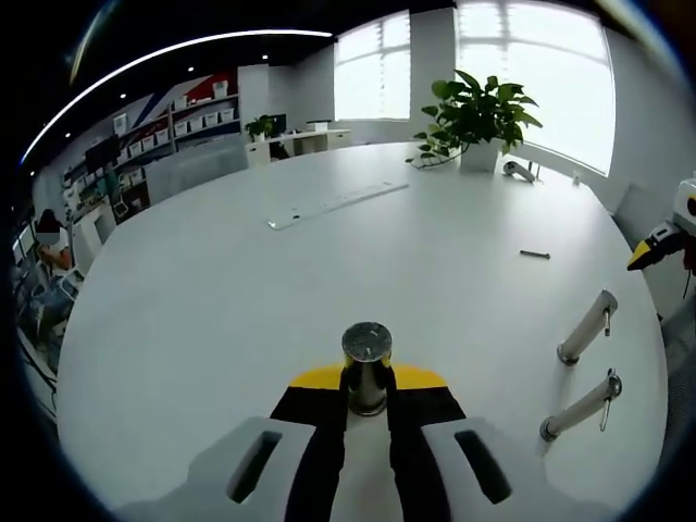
the spot at pixel 320,392 observed depth: 0.081 meters.
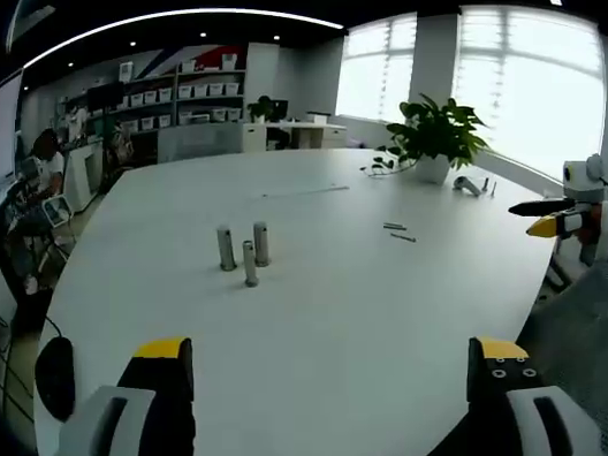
the spot at pixel 377,82 observed depth: 3.170 meters.
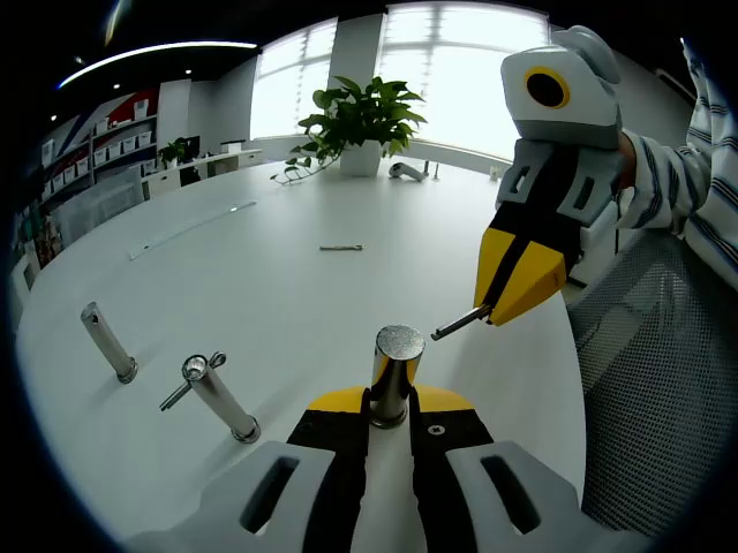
the spot at pixel 560,107 observed depth: 0.082 meters.
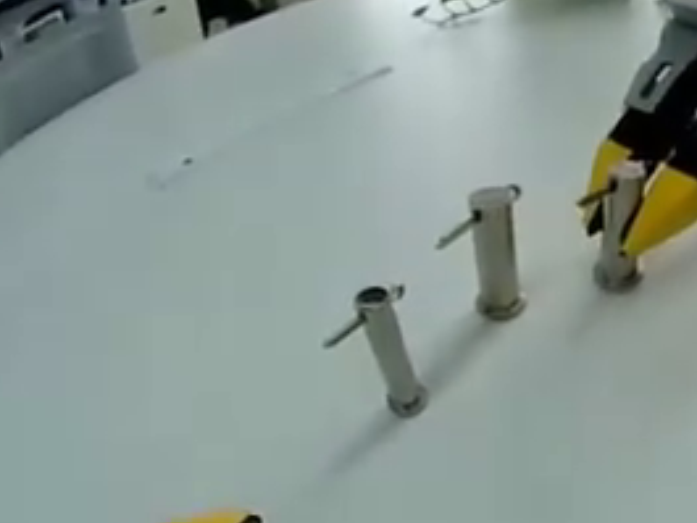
the spot at pixel 682,374 observed depth: 0.207 meters.
